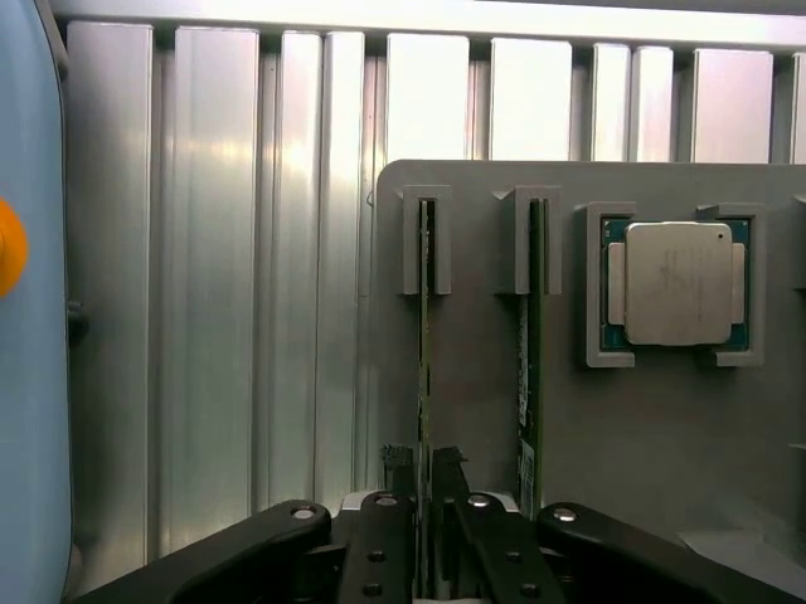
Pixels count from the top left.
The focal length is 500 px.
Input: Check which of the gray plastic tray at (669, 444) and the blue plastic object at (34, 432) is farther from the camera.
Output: The gray plastic tray
